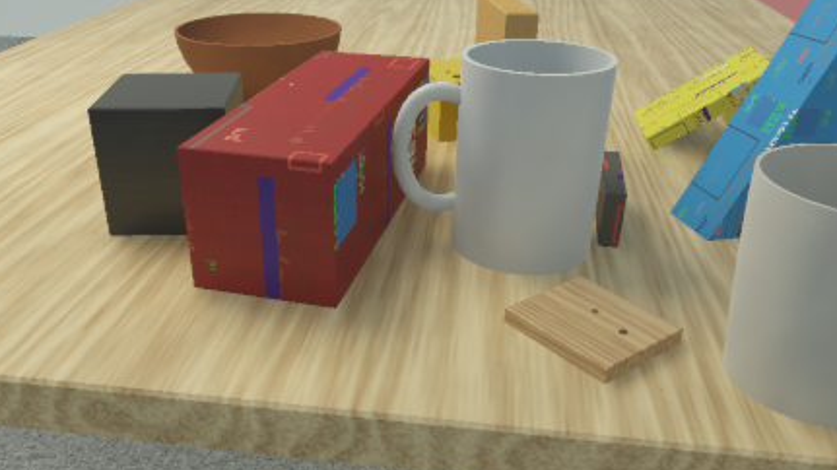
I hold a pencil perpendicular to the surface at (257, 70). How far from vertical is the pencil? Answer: Roughly 66°.
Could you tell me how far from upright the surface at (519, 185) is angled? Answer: Roughly 0°.
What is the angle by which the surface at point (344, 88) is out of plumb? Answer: Roughly 90°.
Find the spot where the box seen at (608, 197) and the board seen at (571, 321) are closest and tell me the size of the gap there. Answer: Roughly 56mm.
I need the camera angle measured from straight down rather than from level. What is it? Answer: Roughly 64°.
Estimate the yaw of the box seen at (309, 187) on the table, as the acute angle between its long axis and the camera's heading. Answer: Roughly 12°.
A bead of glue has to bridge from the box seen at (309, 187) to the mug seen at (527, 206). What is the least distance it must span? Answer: Roughly 7mm.
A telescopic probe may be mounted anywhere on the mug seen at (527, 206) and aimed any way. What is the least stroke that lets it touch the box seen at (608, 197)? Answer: Roughly 5mm.
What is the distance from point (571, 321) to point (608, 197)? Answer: Roughly 107mm.
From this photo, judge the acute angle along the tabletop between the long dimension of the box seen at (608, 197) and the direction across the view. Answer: Roughly 81°.
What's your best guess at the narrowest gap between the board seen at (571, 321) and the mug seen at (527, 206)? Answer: Roughly 20mm.
